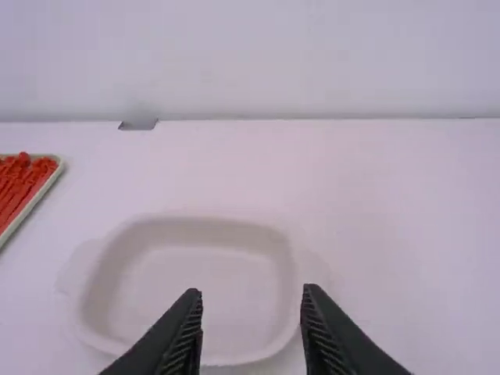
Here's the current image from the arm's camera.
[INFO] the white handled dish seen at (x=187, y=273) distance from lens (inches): 12.3
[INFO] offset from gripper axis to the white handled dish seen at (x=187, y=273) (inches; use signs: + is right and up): (-2.6, -5.5)
